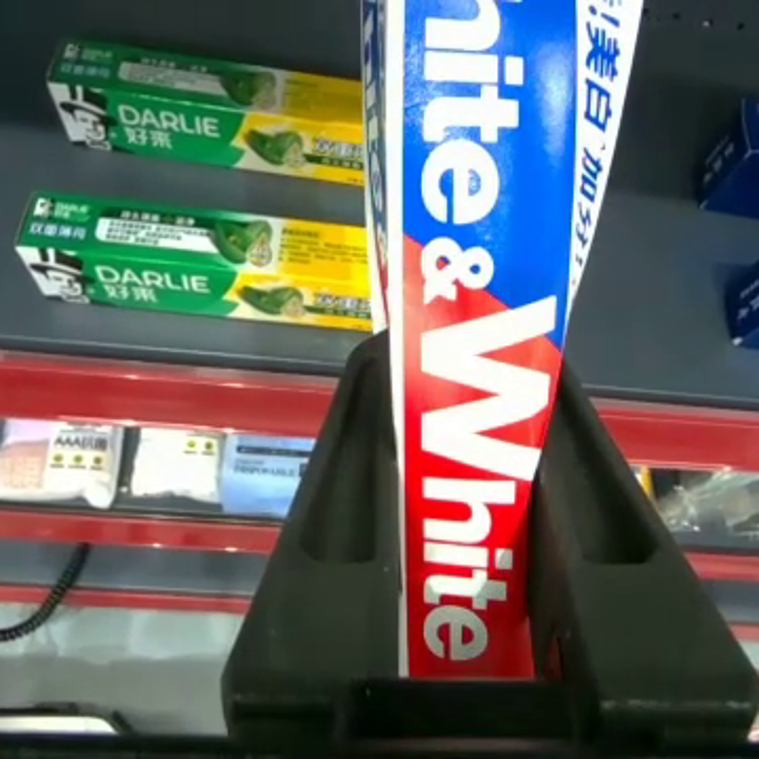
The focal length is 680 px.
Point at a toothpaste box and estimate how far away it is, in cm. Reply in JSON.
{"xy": [127, 254], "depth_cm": 31.8}
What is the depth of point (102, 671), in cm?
109.1
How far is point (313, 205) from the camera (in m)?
0.397
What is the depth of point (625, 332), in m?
0.392
